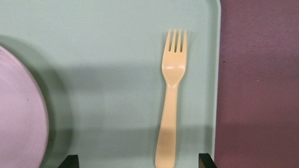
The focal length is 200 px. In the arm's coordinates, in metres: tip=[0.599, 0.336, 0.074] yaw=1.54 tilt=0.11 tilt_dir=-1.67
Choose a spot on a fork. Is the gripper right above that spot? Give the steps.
Fork: pixel (171, 101)
Where the gripper would land: (149, 129)
Gap right in the image ≈ 0.024 m
Gap up in the image ≈ 0.034 m
Image right, in the arm's axes = (cos(yaw), sin(yaw)) = (cos(1.54), sin(1.54)) = (0.031, 1.000)
Image up, in the arm's axes = (-sin(yaw), cos(yaw)) = (-1.000, 0.031)
Move = gap right * image right + gap up * image up = 0.024 * (0.031, 1.000) + 0.034 * (-1.000, 0.031) = (-0.033, 0.025) m
Target = tip + move = (0.599, 0.336) + (-0.033, 0.025) = (0.566, 0.361) m
Distance to move = sqrt((-0.033)^2 + 0.025^2) = 0.041 m
Lined up (within 0.02 m)? 0.041 >= 0.02, so no
